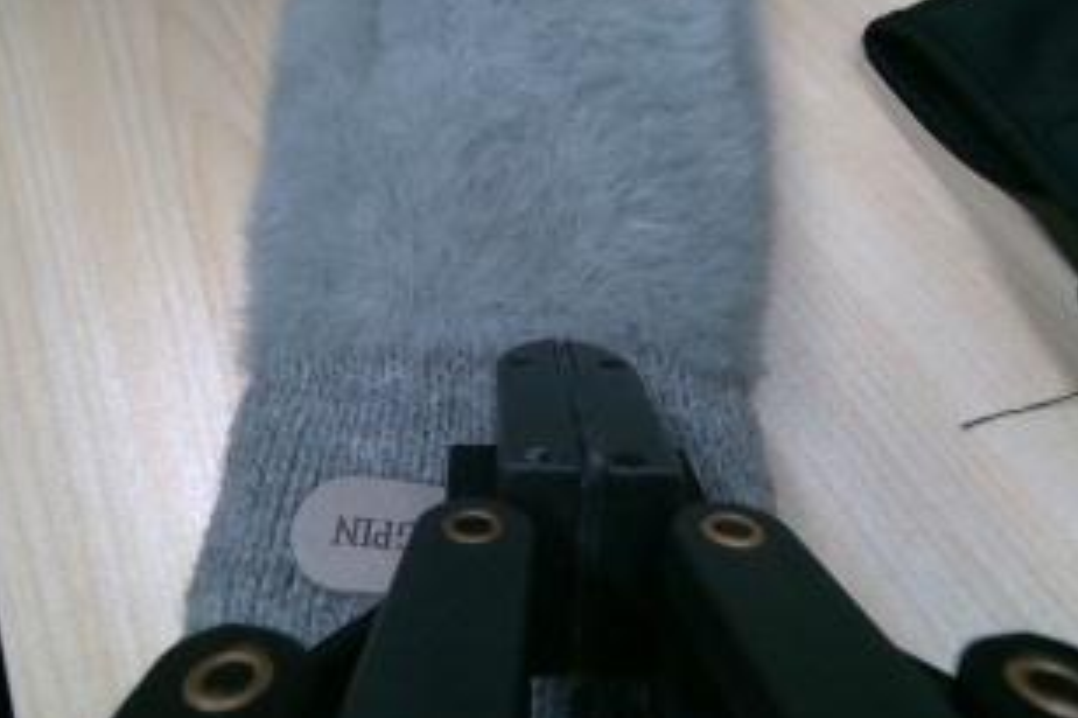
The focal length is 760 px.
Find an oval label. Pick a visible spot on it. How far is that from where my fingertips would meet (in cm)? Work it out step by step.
Where the fingertips would meet: at (542, 390), depth ≈ 11.2 cm
Oval label: at (355, 534), depth ≈ 9.1 cm
Forward = object depth - fingertip depth = 9.1 - 11.2 = -2.1 cm
Right of the fingertips ≈ -2.4 cm
Down from the fingertips ≈ 1.6 cm
Straight-line distance = √(forward² + right² + down²) = √((-2.1)² + (-2.4)² + 1.6²) = 3.6 cm
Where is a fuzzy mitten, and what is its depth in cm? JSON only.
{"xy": [512, 155], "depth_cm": 13.3}
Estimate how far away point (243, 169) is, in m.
0.17
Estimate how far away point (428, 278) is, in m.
0.12
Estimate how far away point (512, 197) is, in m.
0.13
